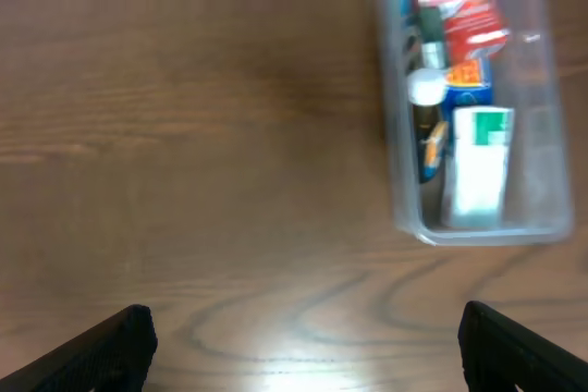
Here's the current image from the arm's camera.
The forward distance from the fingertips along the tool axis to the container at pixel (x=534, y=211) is two hundred sixty-nine millimetres.
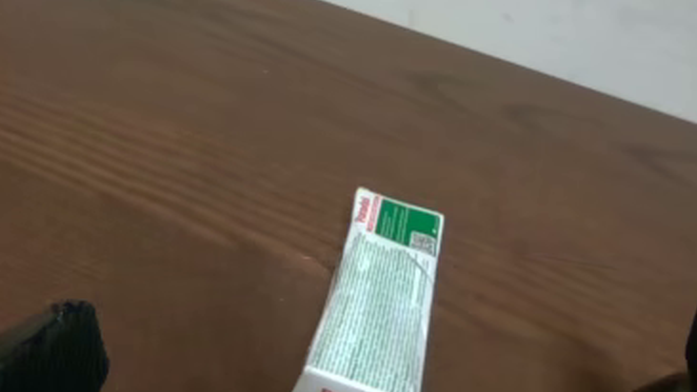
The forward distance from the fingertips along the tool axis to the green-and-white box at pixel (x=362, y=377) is one hundred six millimetres.
